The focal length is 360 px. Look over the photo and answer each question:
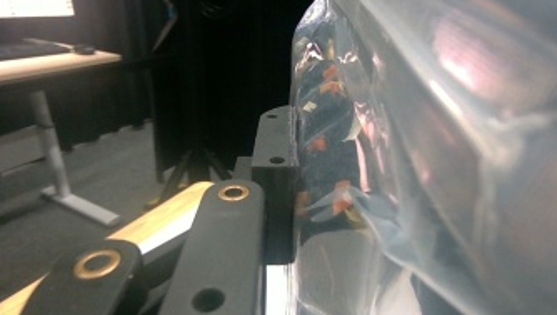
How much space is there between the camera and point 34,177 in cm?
202.6

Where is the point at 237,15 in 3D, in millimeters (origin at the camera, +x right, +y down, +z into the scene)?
(-148, -520, 1323)

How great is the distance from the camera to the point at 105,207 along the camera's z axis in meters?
1.773

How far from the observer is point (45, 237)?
1.586 m

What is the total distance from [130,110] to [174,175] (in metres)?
1.253

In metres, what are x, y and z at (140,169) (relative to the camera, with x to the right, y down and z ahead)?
(-0.782, 0.066, 2.119)

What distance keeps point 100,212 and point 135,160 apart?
0.542 metres

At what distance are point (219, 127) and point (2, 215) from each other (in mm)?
1096

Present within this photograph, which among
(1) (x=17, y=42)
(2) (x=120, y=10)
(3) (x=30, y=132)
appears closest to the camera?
(1) (x=17, y=42)

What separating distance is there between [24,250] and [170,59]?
0.972m

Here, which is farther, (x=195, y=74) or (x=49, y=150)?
(x=49, y=150)

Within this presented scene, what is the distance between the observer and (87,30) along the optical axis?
6.931 feet

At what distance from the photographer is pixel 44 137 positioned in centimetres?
165.7

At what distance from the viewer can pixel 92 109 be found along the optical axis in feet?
7.583

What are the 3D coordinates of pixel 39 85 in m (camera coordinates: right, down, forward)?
(-0.708, -0.214, 1.107)

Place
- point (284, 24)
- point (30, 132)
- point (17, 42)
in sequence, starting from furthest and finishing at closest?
point (30, 132) → point (17, 42) → point (284, 24)

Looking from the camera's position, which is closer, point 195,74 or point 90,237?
point 195,74

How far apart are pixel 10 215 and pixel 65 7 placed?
967 millimetres

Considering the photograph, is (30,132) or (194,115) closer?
(194,115)

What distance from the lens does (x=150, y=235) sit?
55.8 centimetres

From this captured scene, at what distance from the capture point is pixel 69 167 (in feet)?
6.946

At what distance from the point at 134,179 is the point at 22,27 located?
85.7 cm

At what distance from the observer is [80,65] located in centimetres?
120.2
